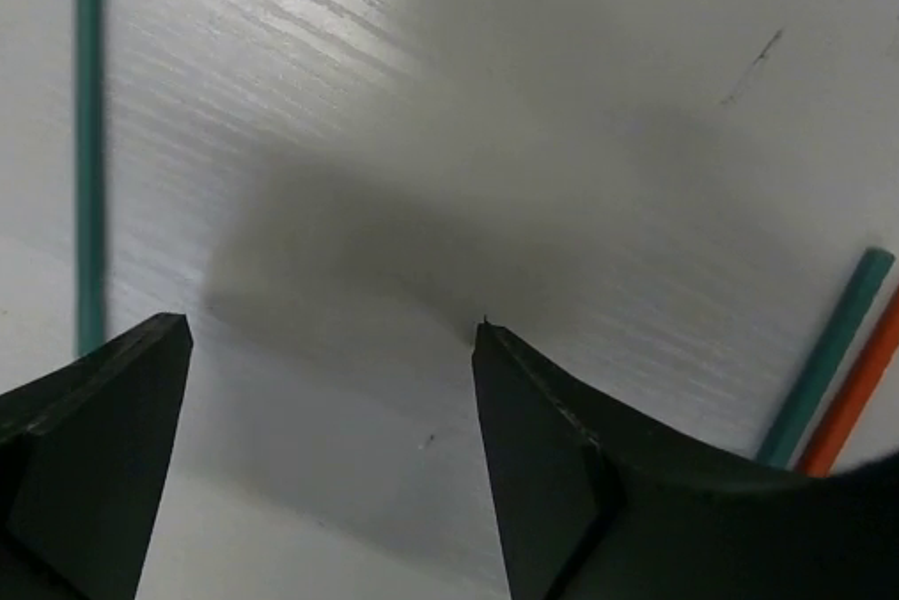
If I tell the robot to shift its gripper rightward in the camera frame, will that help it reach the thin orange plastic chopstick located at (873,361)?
yes
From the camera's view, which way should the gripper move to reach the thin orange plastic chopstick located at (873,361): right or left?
right
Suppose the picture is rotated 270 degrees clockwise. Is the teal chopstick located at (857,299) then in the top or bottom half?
top
